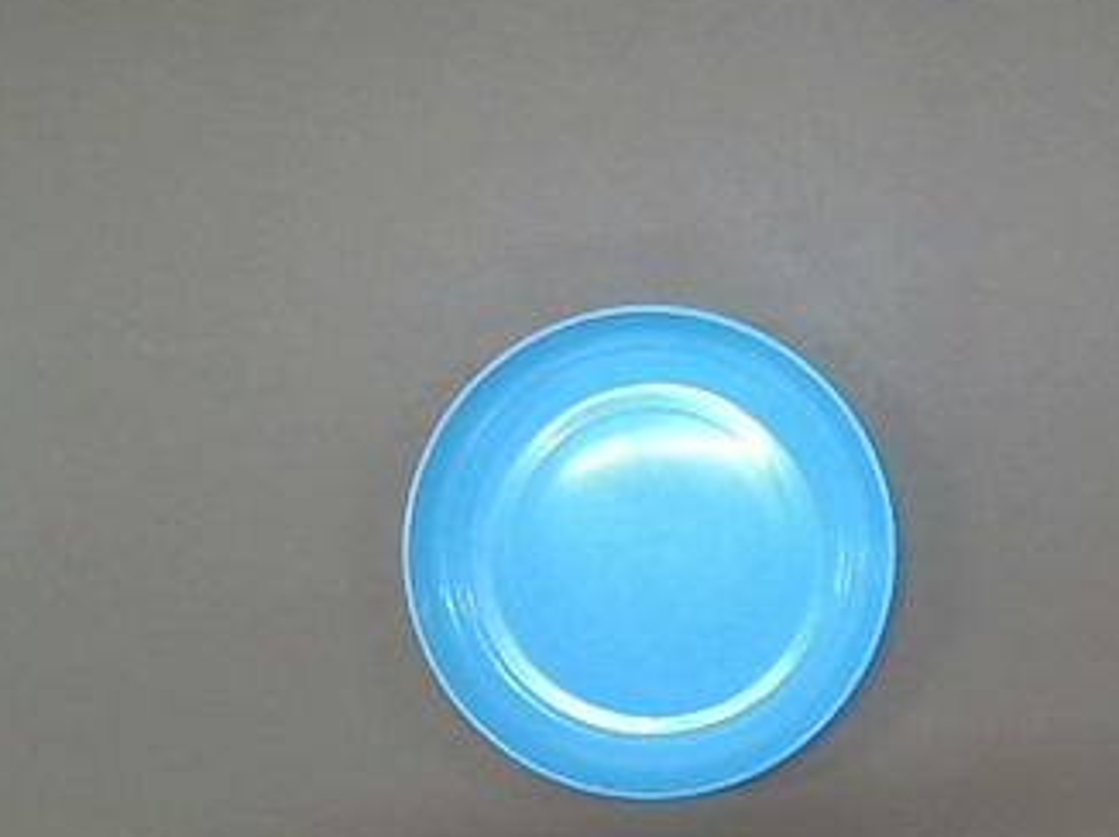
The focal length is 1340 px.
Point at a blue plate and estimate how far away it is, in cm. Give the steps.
Location: (647, 553)
Endpoints: (403, 552), (897, 552)
Apparent size = 897 - 403 = 494 px
True size: about 20.0 cm
Depth = focal length * true size / apparent size = 1340 * 20.0 / 494 = 54.3 cm
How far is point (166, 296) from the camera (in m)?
0.567
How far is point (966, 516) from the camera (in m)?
0.553
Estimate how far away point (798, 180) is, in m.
0.558
